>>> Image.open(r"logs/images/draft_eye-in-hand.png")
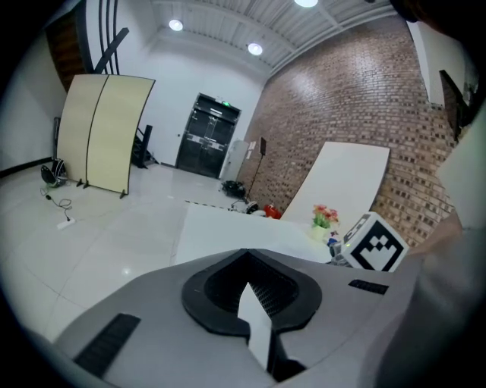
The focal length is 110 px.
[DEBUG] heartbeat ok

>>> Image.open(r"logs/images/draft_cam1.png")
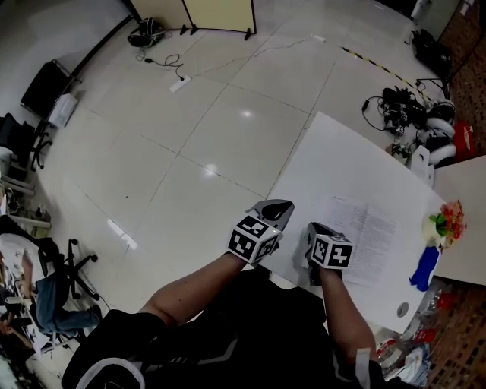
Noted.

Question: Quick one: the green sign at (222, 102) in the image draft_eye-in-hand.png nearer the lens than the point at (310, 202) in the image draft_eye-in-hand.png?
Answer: Nope.

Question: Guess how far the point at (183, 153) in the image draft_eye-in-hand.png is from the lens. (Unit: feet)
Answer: Approximately 14.1 ft.

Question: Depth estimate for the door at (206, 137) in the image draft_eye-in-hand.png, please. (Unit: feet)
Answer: Approximately 14.6 ft.

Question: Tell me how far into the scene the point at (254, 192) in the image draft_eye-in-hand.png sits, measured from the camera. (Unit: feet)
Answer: Approximately 10.0 ft.

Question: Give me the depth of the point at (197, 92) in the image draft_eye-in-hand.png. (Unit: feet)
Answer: Approximately 11.5 ft.

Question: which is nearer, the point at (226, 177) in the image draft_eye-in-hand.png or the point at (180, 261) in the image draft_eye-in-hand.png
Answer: The point at (180, 261) in the image draft_eye-in-hand.png.

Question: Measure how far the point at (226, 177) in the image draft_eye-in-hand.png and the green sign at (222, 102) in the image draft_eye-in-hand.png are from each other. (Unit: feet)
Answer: Approximately 10.7 ft.

